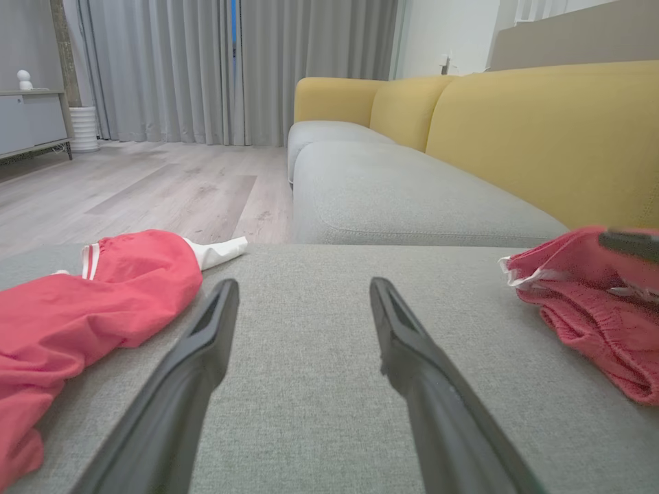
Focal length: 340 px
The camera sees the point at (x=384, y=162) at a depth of 1052 mm.
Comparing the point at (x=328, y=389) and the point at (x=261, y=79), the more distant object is the point at (x=261, y=79).
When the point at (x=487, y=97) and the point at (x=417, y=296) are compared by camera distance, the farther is the point at (x=487, y=97).
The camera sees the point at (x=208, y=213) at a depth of 1594 mm.
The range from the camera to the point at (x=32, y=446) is 150 mm.
